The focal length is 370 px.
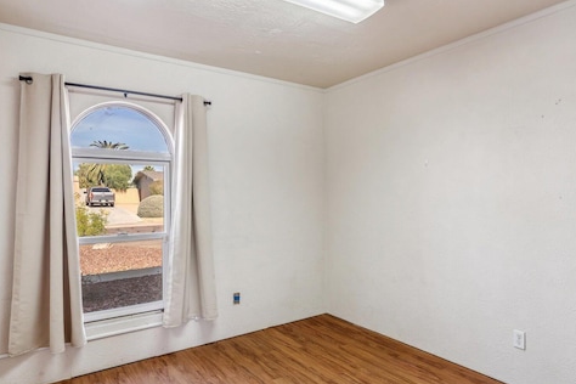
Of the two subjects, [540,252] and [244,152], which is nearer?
[540,252]

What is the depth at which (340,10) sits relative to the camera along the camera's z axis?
228 centimetres

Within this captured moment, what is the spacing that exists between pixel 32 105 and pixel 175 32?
1107 millimetres

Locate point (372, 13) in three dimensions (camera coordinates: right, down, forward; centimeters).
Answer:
(53, -111, 234)

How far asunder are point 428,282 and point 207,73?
8.96ft

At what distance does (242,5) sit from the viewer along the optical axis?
2361 mm

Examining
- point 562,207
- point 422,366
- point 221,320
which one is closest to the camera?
point 562,207

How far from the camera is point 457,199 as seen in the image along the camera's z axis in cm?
292

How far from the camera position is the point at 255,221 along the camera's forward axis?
12.4ft

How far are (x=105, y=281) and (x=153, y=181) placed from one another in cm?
92

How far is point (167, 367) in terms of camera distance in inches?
118

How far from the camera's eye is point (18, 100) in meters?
2.71

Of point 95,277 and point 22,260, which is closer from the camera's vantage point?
point 22,260

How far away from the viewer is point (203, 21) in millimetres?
2586

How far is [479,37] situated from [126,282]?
11.3 feet

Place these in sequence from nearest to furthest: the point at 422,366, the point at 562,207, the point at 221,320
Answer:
the point at 562,207 → the point at 422,366 → the point at 221,320

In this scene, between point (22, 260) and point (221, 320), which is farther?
point (221, 320)

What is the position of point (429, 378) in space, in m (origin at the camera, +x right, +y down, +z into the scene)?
(1.05, 1.38, 2.70)

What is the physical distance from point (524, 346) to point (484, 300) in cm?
38

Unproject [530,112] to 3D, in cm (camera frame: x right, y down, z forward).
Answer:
(164, -54, 247)

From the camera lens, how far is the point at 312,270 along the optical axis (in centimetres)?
419

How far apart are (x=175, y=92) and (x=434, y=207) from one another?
2.45 meters

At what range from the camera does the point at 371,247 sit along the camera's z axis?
3.70m
